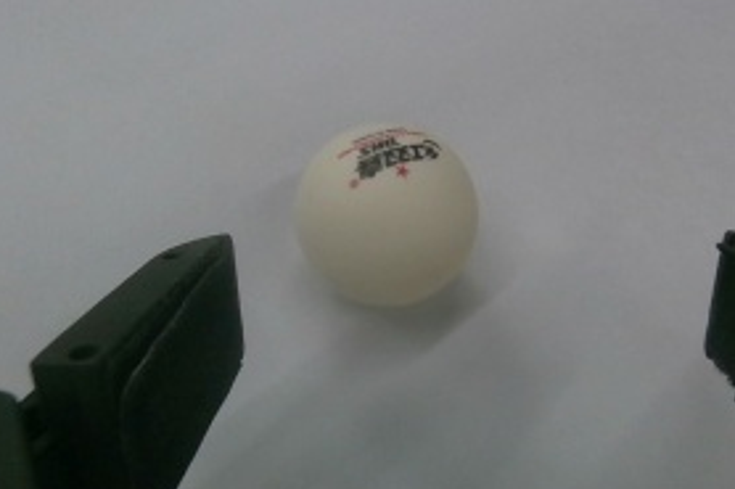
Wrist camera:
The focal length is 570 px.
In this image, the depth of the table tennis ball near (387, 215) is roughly 0.108 m.
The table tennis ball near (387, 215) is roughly 0.036 m across.
